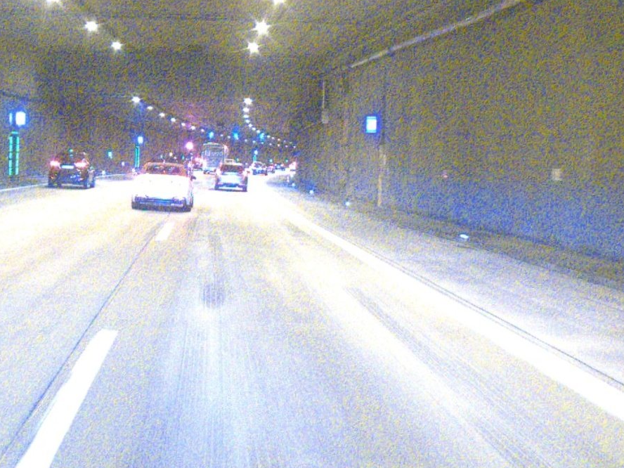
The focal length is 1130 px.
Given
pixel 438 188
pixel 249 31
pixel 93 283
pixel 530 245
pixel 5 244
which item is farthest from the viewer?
pixel 249 31

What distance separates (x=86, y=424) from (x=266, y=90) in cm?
5922

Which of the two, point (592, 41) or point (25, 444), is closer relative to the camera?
point (25, 444)

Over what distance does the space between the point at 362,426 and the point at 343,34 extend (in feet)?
136

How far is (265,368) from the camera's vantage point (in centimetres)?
855

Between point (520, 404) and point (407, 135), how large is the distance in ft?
99.2

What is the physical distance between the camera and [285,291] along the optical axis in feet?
44.8

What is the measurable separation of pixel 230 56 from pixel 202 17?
76.1 feet

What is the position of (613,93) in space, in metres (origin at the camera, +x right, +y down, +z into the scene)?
(4.87, -2.18, 18.60)

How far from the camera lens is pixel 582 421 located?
23.0 ft

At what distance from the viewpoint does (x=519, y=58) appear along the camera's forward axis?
2415 centimetres

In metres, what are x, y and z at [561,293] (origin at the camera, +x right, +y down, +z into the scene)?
(3.10, 0.69, 14.40)

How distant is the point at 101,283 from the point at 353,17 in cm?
2868

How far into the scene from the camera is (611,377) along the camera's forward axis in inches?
336

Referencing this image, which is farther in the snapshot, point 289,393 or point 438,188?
point 438,188

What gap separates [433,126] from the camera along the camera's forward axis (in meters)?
33.2

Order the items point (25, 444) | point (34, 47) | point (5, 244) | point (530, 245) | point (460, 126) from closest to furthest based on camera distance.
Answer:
point (25, 444) < point (5, 244) < point (530, 245) < point (460, 126) < point (34, 47)

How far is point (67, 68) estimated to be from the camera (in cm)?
6423

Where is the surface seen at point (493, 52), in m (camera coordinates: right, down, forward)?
(4.16, -3.98, 26.10)

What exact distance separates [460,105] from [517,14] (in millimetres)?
5611

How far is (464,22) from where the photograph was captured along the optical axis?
2769 centimetres

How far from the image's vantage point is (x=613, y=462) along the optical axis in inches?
242
